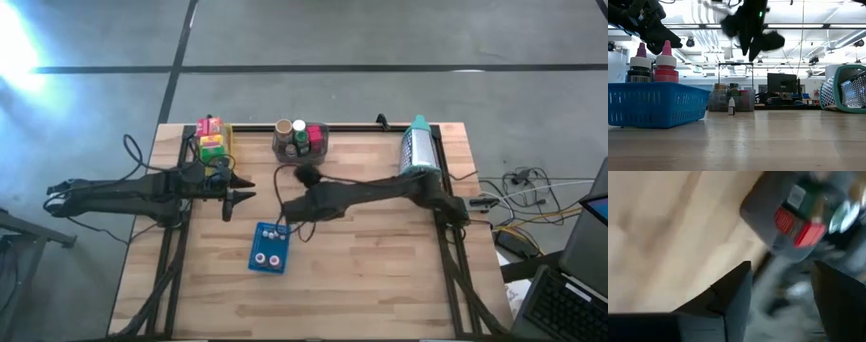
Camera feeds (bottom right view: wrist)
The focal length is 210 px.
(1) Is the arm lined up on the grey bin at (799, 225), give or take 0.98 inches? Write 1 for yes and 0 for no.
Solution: 0
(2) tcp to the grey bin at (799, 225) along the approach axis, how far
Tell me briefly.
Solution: 7.7 inches along the approach axis.
